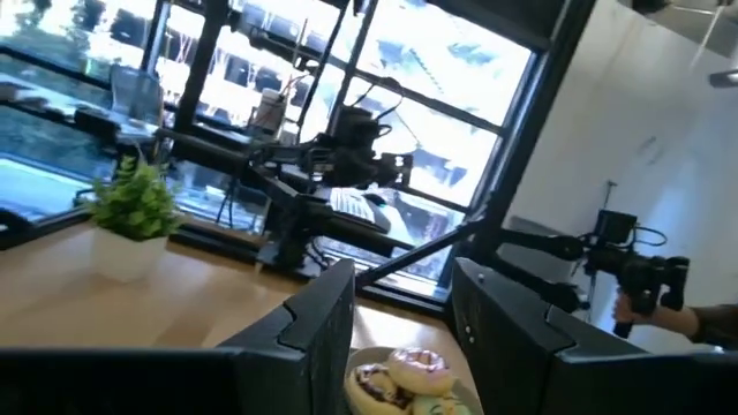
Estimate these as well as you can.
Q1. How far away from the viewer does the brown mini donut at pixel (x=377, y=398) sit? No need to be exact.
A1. About 44 cm from the camera.

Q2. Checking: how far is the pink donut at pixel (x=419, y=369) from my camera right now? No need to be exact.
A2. It's about 48 cm away.

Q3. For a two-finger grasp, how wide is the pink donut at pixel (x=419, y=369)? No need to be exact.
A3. Probably around 9 cm.

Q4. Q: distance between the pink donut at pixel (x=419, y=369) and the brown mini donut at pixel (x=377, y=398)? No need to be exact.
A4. Around 7 cm, point to point.

